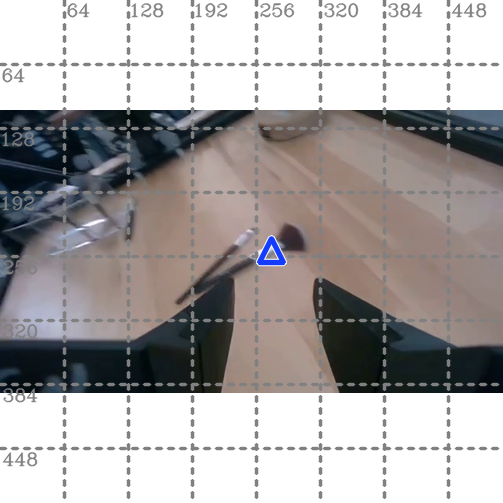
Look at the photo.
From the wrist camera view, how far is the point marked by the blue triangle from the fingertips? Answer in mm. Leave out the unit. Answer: 210
